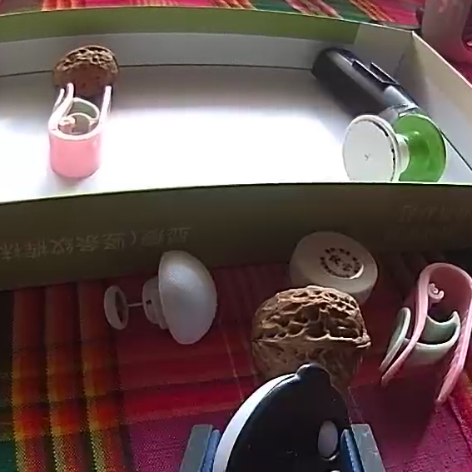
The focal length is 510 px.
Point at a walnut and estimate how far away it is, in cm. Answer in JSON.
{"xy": [313, 325], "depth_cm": 12.8}
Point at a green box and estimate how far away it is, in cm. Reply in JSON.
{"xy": [221, 136], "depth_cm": 21.2}
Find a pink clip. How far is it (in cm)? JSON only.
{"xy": [424, 340], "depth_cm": 15.3}
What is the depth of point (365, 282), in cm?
15.1
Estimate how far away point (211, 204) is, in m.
0.141
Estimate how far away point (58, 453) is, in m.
0.118
